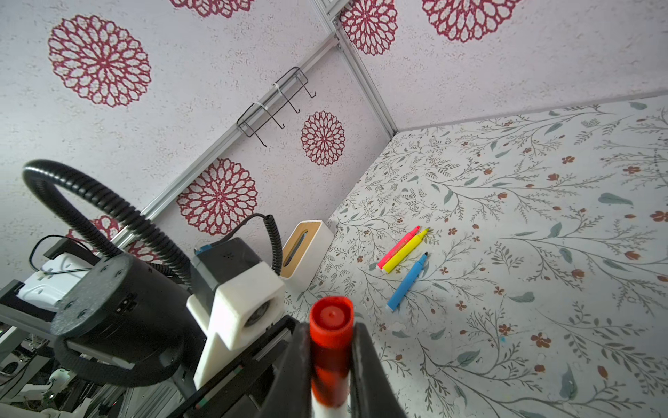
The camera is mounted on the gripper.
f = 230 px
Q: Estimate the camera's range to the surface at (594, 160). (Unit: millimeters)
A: 366 millimeters.
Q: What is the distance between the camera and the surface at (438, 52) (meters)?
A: 0.602 meters.
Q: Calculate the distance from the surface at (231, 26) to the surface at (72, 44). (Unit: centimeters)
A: 33.2 centimeters.
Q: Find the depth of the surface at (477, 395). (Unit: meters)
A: 0.276 meters.
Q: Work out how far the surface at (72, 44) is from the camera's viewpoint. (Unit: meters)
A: 0.486 meters.
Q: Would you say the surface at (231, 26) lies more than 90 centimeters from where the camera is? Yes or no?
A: No.
